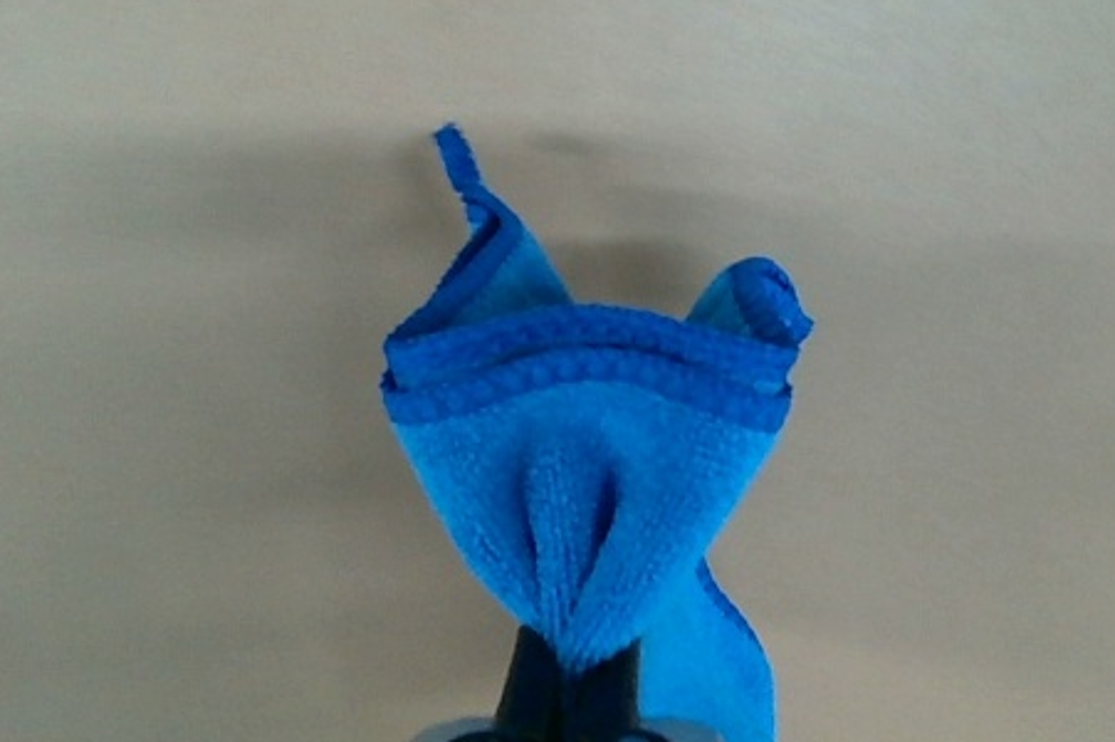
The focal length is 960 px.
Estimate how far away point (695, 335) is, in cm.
14.9
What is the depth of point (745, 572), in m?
0.317
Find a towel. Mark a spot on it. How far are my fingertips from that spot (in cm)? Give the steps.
Where the fingertips would meet: pixel (578, 676), depth ≈ 16.4 cm
Towel: pixel (589, 441), depth ≈ 14.8 cm
Ahead = object depth - fingertip depth = 14.8 - 16.4 = -1.6 cm
Right of the fingertips ≈ 0.3 cm
Down from the fingertips ≈ -4.2 cm
Total distance = √(ahead² + right² + down²) = √((-1.6)² + 0.3² + (-4.2)²) = 4.5 cm
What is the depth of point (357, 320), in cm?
30.0
